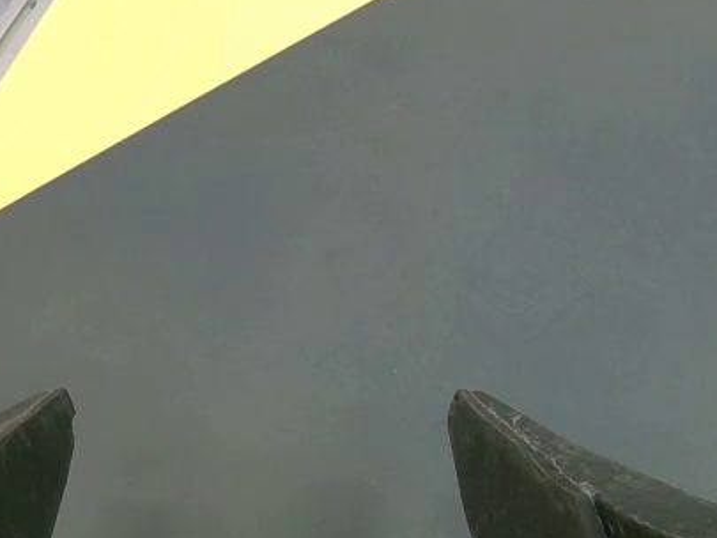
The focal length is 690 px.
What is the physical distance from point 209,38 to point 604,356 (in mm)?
273

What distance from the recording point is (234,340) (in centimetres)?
21.7

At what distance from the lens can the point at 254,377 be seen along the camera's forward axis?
208 mm

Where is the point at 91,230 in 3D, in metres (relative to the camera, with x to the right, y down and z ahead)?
(-0.098, -0.014, 0.246)

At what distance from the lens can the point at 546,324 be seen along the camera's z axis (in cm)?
21.8

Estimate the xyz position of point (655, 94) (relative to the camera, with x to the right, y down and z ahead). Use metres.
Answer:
(0.114, -0.067, 0.286)

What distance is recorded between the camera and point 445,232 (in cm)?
24.2

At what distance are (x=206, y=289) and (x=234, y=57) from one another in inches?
7.16

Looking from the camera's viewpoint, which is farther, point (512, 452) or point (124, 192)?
point (124, 192)

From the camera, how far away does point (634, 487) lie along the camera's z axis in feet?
0.30

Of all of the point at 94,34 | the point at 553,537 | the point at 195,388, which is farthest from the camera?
the point at 94,34

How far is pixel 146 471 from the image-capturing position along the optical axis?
0.619 ft

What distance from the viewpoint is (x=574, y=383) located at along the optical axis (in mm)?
205

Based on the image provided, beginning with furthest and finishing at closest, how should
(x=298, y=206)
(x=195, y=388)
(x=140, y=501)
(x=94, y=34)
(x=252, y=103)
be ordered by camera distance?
(x=94, y=34)
(x=252, y=103)
(x=298, y=206)
(x=195, y=388)
(x=140, y=501)

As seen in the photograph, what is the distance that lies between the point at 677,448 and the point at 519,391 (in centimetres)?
4.3

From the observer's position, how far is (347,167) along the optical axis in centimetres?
26.4

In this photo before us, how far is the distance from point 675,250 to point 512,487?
15.2 cm

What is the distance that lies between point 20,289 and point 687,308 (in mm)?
218

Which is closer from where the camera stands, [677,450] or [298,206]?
[677,450]

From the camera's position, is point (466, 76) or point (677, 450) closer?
point (677, 450)

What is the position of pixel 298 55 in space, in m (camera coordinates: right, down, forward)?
(-0.027, -0.092, 0.308)

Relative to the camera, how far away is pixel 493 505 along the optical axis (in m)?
0.12

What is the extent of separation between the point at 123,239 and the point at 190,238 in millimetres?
25
